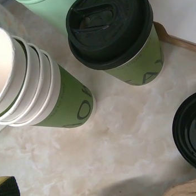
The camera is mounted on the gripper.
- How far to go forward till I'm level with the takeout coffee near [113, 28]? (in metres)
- 0.134 metres.
